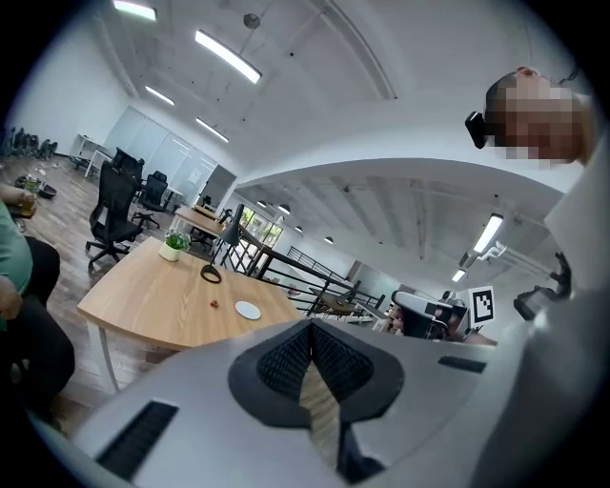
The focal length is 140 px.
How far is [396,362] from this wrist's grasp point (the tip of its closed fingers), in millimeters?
69

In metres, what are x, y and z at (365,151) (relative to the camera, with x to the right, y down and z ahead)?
(0.548, -0.893, 1.150)

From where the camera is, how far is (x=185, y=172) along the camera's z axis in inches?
146.25

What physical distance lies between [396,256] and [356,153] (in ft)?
18.080

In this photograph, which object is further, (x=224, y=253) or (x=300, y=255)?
(x=300, y=255)

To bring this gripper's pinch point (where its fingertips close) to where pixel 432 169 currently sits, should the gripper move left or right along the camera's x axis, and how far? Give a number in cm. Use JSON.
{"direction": "right", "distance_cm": 87.6}

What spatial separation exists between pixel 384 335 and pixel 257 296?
104.7 centimetres

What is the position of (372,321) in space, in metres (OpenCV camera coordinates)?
(2.520, 2.920, 4.920)

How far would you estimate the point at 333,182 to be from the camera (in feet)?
12.693

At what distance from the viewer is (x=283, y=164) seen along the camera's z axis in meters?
2.528

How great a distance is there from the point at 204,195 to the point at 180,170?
49.53 inches

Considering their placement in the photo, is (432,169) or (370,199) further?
(370,199)

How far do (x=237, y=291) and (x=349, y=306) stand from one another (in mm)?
2135

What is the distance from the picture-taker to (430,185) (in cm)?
202.0

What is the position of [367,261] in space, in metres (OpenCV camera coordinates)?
(2.731, 0.696, 6.203)

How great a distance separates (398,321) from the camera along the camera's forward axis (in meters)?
0.236

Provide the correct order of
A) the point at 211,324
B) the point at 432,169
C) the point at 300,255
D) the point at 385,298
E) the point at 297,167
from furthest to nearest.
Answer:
the point at 300,255
the point at 385,298
the point at 297,167
the point at 432,169
the point at 211,324

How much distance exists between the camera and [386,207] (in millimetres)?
3533

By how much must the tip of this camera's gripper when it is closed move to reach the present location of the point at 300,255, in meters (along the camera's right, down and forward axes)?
(-0.349, 0.477, 7.729)

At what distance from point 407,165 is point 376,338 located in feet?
4.141

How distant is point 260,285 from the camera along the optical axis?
1.218m

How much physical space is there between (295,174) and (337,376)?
93.38 inches

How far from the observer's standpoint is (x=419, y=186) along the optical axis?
221.4 centimetres

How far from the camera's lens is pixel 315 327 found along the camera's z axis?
98mm

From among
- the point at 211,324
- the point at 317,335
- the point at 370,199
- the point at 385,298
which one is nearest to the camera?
the point at 317,335

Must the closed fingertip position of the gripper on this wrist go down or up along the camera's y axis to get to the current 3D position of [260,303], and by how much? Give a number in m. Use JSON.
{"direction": "down", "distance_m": 0.337}

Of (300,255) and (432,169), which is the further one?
(300,255)
